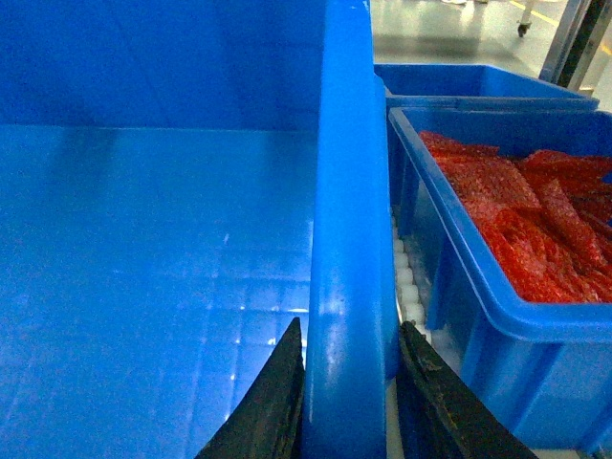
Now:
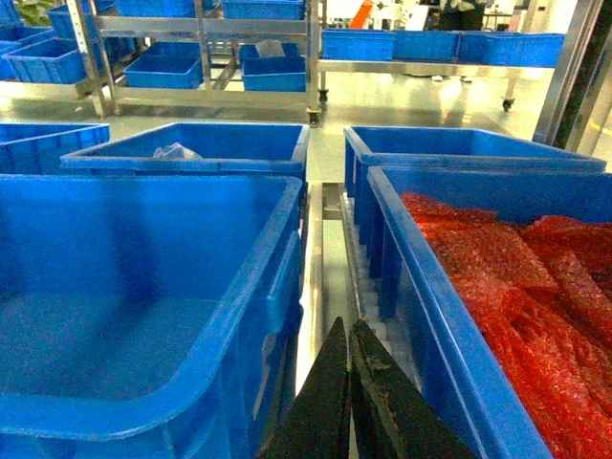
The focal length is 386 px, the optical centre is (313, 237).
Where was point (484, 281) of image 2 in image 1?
[483, 203]
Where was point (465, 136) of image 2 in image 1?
[475, 73]
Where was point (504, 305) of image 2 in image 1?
[497, 220]
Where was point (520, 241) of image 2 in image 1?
[516, 172]
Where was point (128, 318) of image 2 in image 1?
hidden
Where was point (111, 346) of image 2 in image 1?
hidden
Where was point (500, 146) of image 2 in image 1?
[506, 84]
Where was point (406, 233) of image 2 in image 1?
[426, 166]
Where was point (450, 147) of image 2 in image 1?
[461, 84]
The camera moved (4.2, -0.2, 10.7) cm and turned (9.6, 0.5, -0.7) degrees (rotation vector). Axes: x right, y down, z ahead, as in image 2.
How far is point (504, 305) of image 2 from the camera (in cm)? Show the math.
Match in image 1: (497, 220)
Lens distortion: small
Corrected for the turn = (497, 220) rotated by (-9.6, -0.5, 0.7) degrees = (494, 287)
Shift in y = 287 - 305 = -18 px
Pixels from centre = 287 - 237 = 50 px
Depth = (focal length · move down - pixels from centre · move ahead) / shift = (386 · (-0.2) - 50 · 10.7) / (-18) = (-77.2 - 535) / (-18) = -612.2 / (-18) = 34.0 cm
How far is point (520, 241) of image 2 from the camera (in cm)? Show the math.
Match in image 1: (516, 172)
Lens distortion: small
Corrected for the turn = (516, 172) rotated by (-9.6, -0.5, 0.7) degrees = (509, 240)
Shift in x = 509 - 520 = -11 px
Pixels from centre = 509 - 313 = 196 px
Depth = (focal length · move right - pixels from centre · move ahead) / shift = (386 · 4.2 - 196 · 10.7) / (-11) = (1621.2 - 2097.2) / (-11) = -476 / (-11) = 43.3 cm
